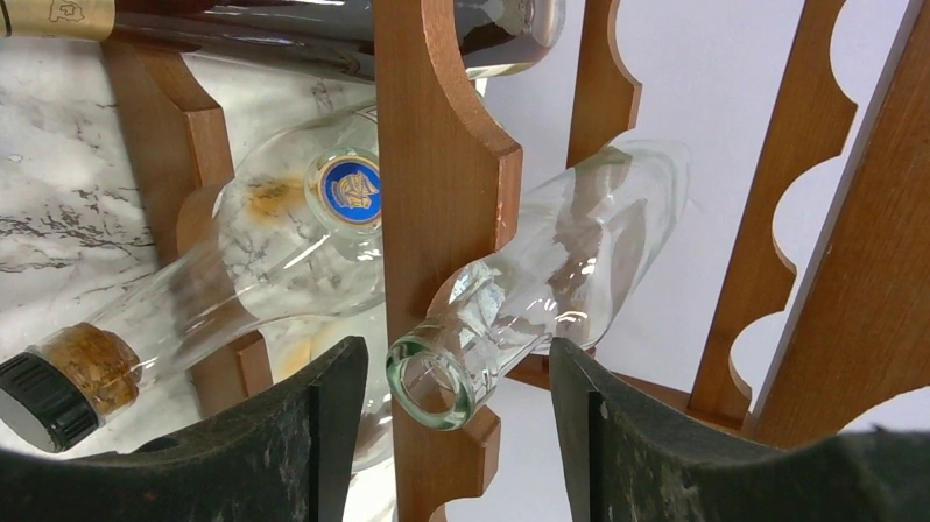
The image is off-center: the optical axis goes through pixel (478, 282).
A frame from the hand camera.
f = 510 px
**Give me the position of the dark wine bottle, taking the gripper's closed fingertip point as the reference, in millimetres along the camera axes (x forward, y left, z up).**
25, 62, 105

